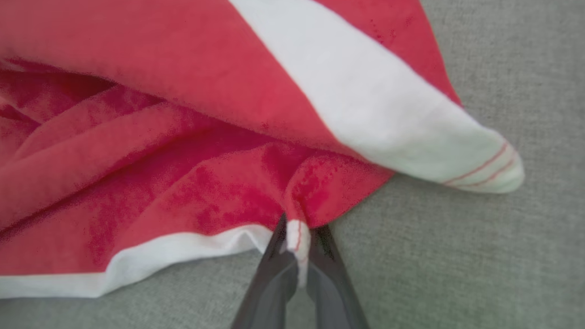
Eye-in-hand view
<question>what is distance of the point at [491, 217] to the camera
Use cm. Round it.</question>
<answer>8 cm</answer>
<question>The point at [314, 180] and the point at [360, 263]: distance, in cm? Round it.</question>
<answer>3 cm</answer>
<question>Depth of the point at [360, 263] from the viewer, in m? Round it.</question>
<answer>0.09 m</answer>
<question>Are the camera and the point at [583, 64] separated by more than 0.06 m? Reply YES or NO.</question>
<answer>YES</answer>
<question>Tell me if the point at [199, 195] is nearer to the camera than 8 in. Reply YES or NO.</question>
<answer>YES</answer>
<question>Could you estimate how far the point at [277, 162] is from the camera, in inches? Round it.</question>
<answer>4 in</answer>
